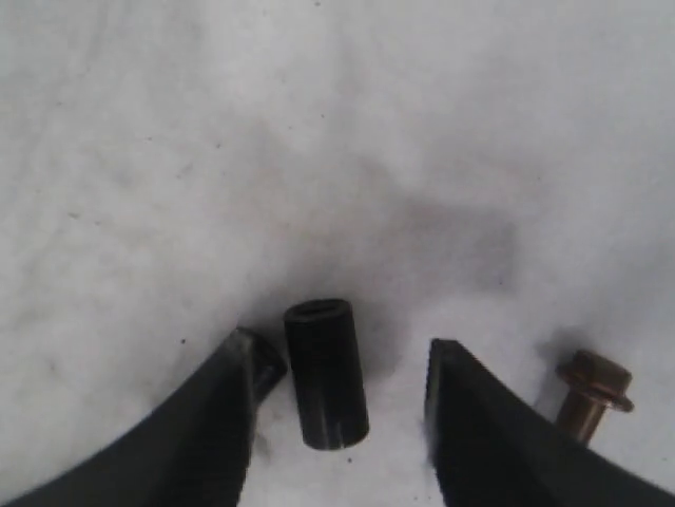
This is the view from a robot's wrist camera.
the short black cylindrical sleeve at (325,372) z distance from camera	0.13 m.
the white cloth at (317,127) depth estimate	0.14 m.
the loose copper-brown hex-headed bolt at (591,394) observed depth	0.14 m.
straight-line distance pixel (516,255) to the white cloth at (317,127)	0.07 m.
depth at pixel (520,174)	0.15 m.
